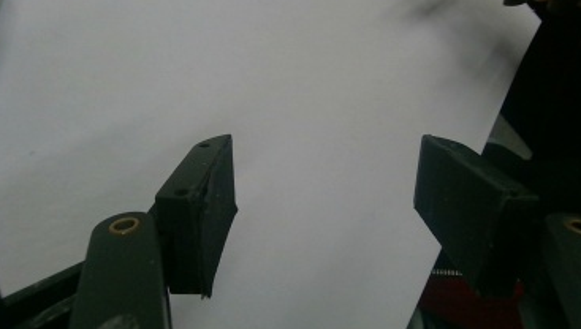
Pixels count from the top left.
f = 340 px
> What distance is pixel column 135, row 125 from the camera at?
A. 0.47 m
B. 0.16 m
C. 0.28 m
B
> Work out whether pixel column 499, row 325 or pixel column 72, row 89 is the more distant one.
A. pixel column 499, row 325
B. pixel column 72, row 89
A
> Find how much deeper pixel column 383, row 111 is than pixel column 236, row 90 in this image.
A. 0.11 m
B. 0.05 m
B
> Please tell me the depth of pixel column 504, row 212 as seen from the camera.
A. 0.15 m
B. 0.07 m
B
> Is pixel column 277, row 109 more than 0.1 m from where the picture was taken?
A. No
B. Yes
B
